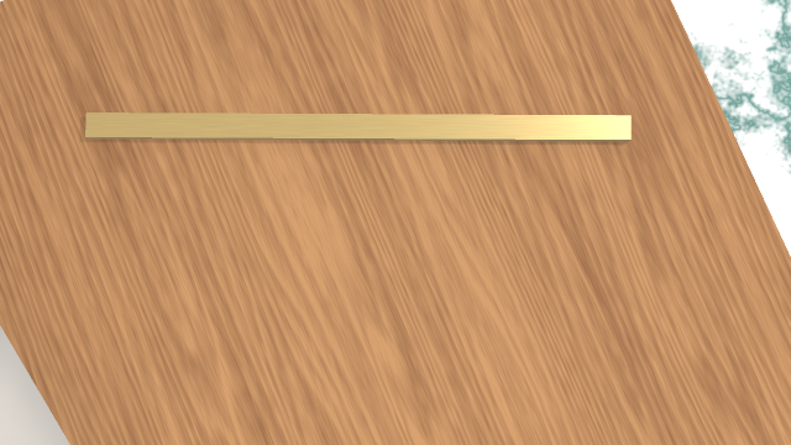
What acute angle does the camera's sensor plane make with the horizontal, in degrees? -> roughly 5°
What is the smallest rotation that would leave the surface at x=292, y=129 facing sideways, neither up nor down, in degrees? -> roughly 90°
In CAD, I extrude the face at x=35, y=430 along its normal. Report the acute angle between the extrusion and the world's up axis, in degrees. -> roughly 90°
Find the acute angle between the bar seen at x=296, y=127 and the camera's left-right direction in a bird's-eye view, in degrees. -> roughly 0°
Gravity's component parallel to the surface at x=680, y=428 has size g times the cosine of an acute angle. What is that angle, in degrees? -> roughly 90°
